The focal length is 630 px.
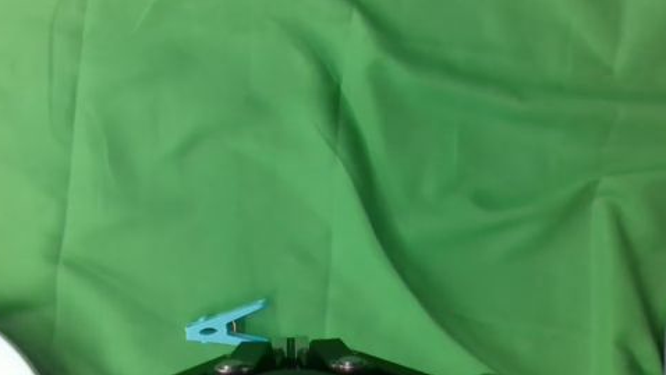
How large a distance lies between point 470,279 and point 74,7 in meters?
0.324

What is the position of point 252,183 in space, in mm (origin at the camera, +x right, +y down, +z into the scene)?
(-54, -3, 423)

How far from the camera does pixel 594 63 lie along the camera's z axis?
0.437m

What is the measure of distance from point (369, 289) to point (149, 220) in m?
0.155

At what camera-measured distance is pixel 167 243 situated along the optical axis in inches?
16.54

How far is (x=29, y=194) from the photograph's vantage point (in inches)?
16.31

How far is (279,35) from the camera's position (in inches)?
16.64

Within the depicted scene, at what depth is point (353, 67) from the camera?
42.4 centimetres

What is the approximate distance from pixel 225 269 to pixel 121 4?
19.2cm

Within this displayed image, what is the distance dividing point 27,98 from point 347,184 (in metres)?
0.223

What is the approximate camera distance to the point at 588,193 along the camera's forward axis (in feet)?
1.431

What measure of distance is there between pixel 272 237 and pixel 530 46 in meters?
0.218

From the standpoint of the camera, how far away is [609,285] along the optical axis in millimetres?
435

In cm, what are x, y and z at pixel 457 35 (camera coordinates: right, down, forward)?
(8.5, -10.3, 43.1)

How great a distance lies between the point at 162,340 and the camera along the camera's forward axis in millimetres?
420

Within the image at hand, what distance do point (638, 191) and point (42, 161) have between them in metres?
0.402

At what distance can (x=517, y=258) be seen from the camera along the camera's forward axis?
0.434 meters

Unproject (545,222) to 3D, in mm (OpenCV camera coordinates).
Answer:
(143, 23, 435)
